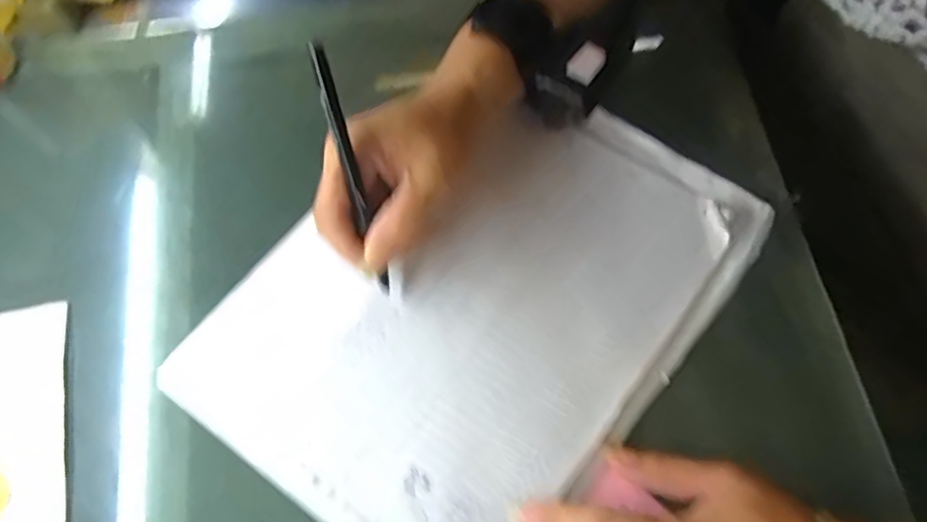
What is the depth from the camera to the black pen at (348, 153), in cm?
31.1
